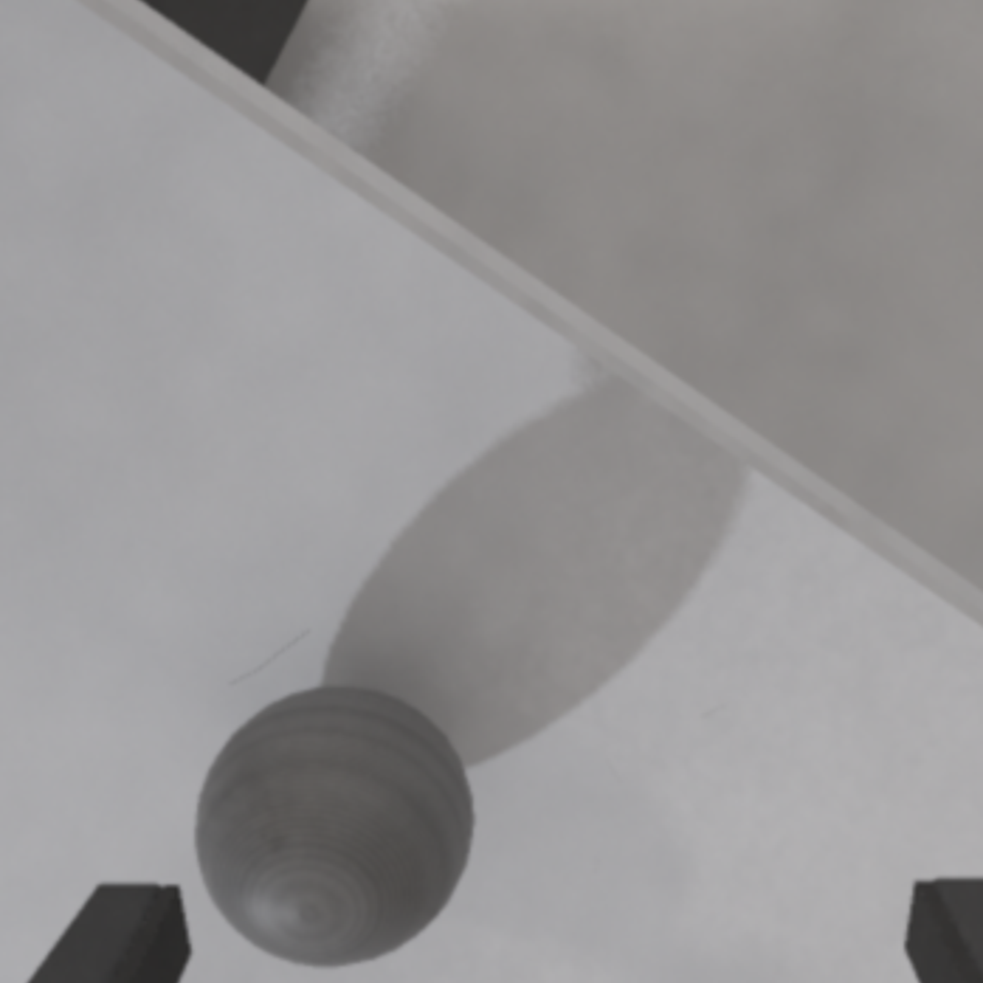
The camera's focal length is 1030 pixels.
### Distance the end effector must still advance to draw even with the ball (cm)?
1

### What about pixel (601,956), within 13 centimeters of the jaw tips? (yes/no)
yes

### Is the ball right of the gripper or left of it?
left

